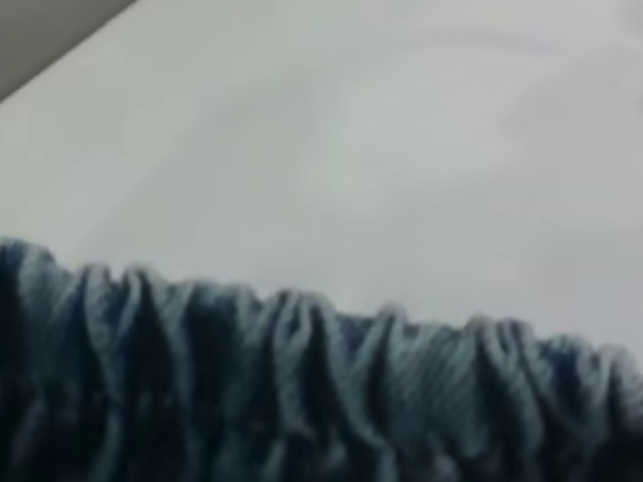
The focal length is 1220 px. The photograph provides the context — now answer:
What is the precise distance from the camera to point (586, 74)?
34.8cm

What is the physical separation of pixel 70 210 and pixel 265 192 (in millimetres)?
50

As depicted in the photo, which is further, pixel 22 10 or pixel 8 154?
pixel 22 10

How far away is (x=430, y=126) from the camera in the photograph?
1.086 feet

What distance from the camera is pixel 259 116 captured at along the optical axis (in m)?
0.33

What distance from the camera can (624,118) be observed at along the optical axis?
339mm

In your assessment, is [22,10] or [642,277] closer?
[642,277]

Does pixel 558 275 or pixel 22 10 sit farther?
pixel 22 10

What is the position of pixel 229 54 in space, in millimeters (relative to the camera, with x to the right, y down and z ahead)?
(-26, -52, 340)

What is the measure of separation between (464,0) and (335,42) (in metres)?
0.04

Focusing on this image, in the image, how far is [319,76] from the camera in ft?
1.11

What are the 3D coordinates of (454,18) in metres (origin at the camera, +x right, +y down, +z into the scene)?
(0.038, -0.064, 0.356)

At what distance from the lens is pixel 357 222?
30.9cm

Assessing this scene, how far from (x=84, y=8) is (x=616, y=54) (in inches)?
7.88

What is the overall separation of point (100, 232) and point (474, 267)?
93 millimetres

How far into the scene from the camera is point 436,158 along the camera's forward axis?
32.5 centimetres

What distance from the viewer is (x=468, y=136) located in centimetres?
33.0

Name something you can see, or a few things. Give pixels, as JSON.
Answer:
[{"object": "waistband", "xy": [227, 427]}]
